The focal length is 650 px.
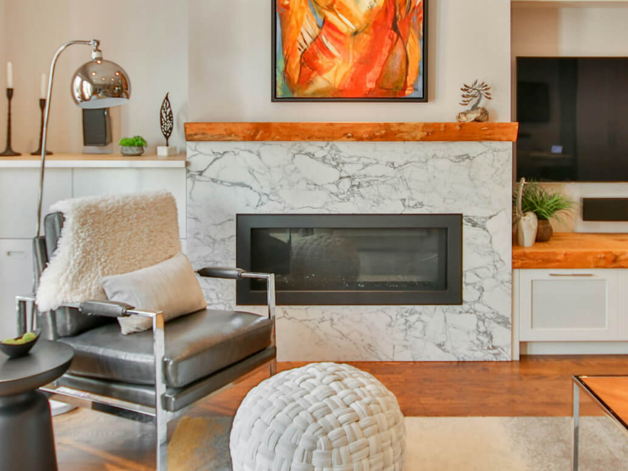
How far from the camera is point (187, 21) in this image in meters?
3.79

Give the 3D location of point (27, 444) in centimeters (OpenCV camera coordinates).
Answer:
(-90, 65, 219)

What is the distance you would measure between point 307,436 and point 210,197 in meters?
1.84

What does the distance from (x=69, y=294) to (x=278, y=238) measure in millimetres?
1308

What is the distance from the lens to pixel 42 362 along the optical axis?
87.2 inches

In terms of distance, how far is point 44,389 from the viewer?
2631mm

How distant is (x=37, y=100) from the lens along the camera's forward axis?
4092 mm

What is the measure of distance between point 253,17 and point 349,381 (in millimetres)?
2141

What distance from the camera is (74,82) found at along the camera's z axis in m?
2.91

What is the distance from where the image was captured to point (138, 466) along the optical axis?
2521mm

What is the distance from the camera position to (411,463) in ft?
8.08

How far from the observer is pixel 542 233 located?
3.81 metres

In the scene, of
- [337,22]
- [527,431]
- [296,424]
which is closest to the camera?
[296,424]

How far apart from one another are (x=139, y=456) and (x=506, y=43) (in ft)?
8.77

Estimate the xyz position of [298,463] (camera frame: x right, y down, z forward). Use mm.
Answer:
(-40, 662, 1996)

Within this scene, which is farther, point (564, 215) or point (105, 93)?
point (564, 215)

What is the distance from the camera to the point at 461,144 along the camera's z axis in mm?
3478

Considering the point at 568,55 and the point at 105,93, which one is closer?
the point at 105,93

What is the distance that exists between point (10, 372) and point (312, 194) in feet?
5.96

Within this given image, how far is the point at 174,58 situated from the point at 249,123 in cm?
91

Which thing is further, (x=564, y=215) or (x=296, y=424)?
(x=564, y=215)

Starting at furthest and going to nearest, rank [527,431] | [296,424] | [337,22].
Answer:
1. [337,22]
2. [527,431]
3. [296,424]

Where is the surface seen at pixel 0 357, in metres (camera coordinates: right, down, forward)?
(-1.02, 0.39, 2.25)
